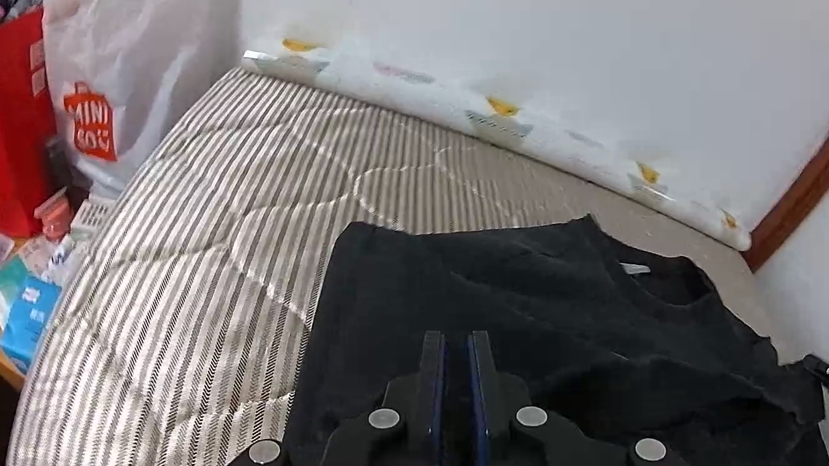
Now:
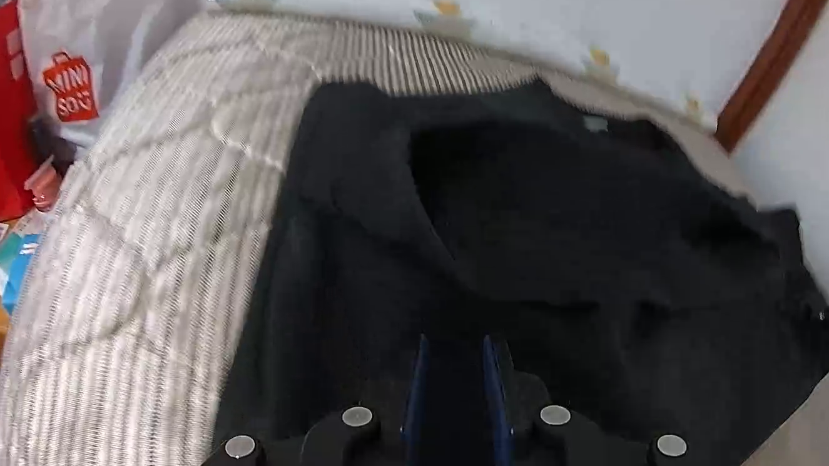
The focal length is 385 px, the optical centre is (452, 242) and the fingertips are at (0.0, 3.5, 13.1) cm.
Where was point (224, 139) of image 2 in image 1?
[244, 268]
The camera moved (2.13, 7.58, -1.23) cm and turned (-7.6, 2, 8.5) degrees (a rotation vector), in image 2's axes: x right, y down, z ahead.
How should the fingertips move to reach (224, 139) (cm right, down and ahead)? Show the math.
Match in image 1: (244, 268)
Lens distortion: too large to triangulate
Depth ≈ 21.7 cm
Right of the camera ≈ -15.1 cm
Down from the camera ≈ -6.8 cm
From the fingertips = (right, down, depth) − fingertips = (-15.1, -6.8, 21.7) − (0.0, 3.5, 13.1) = (-15.1, -10.3, 8.6) cm
Between the fingers? no
